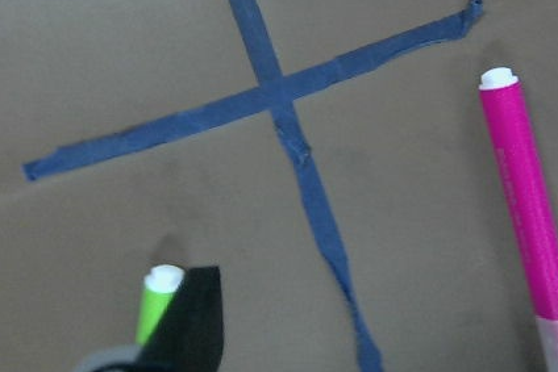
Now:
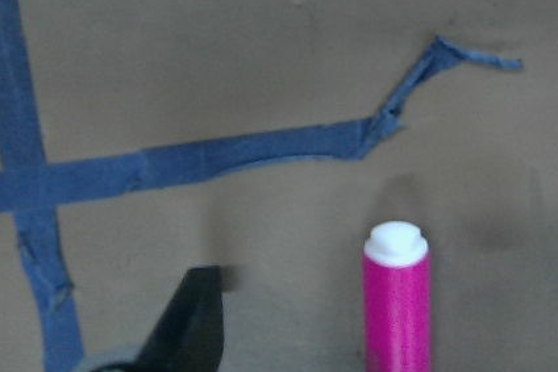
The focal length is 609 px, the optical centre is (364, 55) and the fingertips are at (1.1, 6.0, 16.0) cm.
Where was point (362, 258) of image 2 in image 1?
[479, 93]
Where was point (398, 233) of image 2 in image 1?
[497, 73]
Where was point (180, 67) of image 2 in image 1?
[346, 4]
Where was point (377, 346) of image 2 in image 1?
[500, 144]
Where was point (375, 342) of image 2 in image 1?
[499, 142]
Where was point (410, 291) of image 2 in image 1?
[514, 105]
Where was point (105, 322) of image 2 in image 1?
[333, 167]
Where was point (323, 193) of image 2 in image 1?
[446, 63]
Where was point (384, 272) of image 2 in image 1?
[495, 94]
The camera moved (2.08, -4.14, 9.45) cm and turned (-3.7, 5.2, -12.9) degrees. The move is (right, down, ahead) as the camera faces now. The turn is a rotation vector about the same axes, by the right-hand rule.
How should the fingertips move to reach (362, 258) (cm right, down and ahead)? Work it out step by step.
Match in image 1: (479, 93)
Lens distortion: small
Without the rotation = (479, 93) rotated by (3.7, -5.2, 12.9) degrees = (416, 72)
Parallax in y = 72 - 258 = -186 px
Pixels from centre = 72 - 55 = 17 px
Depth = (focal length * move down - pixels from centre * move ahead) / parallax = (609 * (-4.14) - 17 * 9.45) / (-186) = (-2521.26 - 160.65) / (-186) = -2681.91 / (-186) = 14.4 cm
Right of the camera = (x - centre x) * depth / focal length = (362 - 364) * 14.4 / 609 = 0.0 cm
Down from the camera = (y - centre y) * depth / focal length = (258 - 55) * 14.4 / 609 = 4.8 cm
Offset = (right, down, depth) - fingertips = (0.0, 4.8, 14.4) - (1.1, 6.0, 16.0) = (-1.1, -1.2, -1.6) cm
Between the fingers? maybe
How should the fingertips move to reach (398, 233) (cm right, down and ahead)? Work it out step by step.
Match in image 1: (497, 73)
Lens distortion: small
Without the rotation = (497, 73) rotated by (3.7, -5.2, 12.9) degrees = (438, 57)
Parallax in y = 57 - 233 = -176 px
Pixels from centre = 57 - 55 = 2 px
Depth = (focal length * move down - pixels from centre * move ahead) / parallax = (609 * (-4.14) - 2 * 9.45) / (-176) = (-2521.26 - 18.9) / (-176) = -2540.16 / (-176) = 14.4 cm
Right of the camera = (x - centre x) * depth / focal length = (398 - 364) * 14.4 / 609 = 0.8 cm
Down from the camera = (y - centre y) * depth / focal length = (233 - 55) * 14.4 / 609 = 4.2 cm
Offset = (right, down, depth) - fingertips = (0.8, 4.2, 14.4) - (1.1, 6.0, 16.0) = (-0.3, -1.8, -1.6) cm
Between the fingers? no
